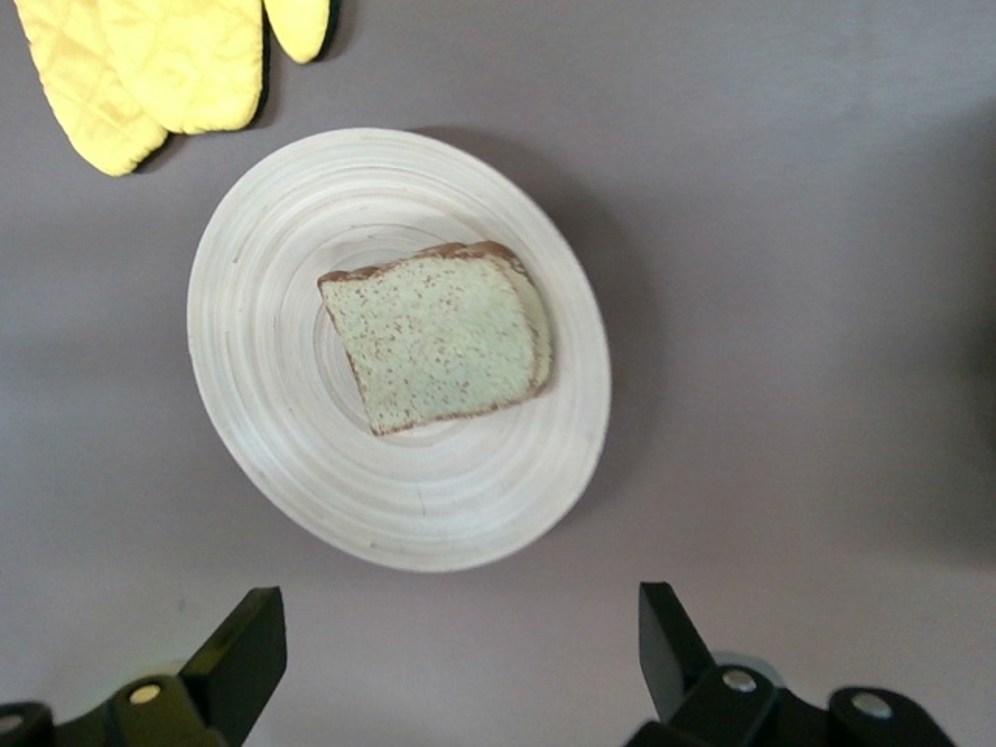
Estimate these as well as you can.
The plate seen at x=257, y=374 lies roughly 0.329 meters from the fingertips.
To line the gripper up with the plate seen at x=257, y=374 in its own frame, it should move 0.165 meters left and 0.029 meters up.
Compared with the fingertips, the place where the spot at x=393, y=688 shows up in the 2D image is lower.
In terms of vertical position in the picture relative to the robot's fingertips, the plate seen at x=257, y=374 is further up.
